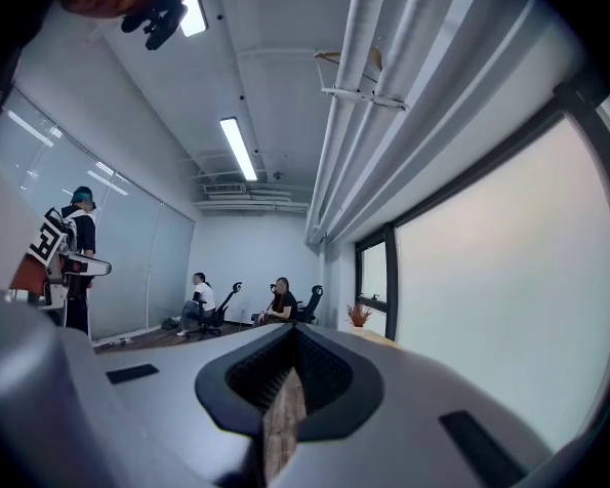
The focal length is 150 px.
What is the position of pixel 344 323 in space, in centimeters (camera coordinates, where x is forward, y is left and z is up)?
(221.6, -63.5, -123.4)

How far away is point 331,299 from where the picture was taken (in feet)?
9.485

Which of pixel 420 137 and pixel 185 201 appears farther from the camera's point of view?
pixel 185 201

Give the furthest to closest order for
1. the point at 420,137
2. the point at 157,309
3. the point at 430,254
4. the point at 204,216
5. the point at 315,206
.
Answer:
1. the point at 204,216
2. the point at 157,309
3. the point at 315,206
4. the point at 430,254
5. the point at 420,137

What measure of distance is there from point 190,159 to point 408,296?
4047 mm

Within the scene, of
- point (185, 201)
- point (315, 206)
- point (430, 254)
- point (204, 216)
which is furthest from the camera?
point (204, 216)

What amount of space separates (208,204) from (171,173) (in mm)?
1072

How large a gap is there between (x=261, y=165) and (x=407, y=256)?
2.971m

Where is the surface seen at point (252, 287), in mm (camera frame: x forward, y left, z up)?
(3303, 1181, -987)

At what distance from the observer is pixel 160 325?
2.060m

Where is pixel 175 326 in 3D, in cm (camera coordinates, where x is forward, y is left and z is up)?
(224.7, 254.4, -162.4)

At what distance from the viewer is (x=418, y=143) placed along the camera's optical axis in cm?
72.3

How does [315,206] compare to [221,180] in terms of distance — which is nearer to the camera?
[315,206]

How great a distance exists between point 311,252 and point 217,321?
239.2cm

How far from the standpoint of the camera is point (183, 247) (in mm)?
2925

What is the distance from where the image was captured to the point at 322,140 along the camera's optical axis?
7.333 feet

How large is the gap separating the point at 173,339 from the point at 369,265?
336.1cm

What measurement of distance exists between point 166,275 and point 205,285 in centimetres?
108.6

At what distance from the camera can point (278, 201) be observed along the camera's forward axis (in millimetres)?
3253

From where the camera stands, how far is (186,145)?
2193mm

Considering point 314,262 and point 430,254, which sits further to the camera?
point 314,262

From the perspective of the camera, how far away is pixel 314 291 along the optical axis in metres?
2.398

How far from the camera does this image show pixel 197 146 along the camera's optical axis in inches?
89.62
